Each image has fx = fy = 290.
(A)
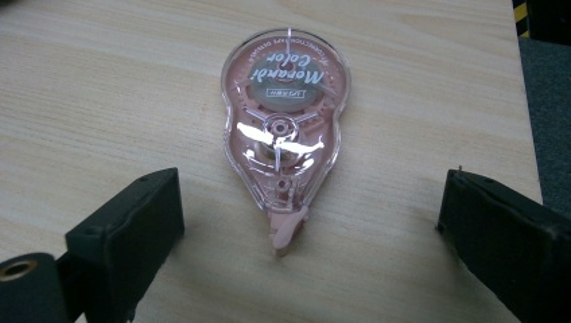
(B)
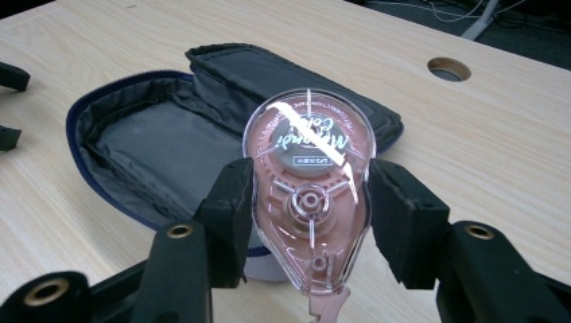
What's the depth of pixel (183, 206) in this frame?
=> 212 millimeters
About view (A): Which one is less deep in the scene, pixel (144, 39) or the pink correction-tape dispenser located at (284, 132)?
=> the pink correction-tape dispenser located at (284, 132)
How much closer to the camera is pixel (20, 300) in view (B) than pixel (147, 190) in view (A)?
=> 21 millimeters
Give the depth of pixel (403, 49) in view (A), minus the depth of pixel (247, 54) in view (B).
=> -184 millimeters
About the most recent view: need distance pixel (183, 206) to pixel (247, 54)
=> 192 millimeters
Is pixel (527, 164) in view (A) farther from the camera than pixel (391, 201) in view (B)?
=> yes
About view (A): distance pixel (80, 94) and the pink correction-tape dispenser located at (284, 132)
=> 95 millimeters
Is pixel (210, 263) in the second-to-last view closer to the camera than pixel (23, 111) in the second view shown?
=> yes
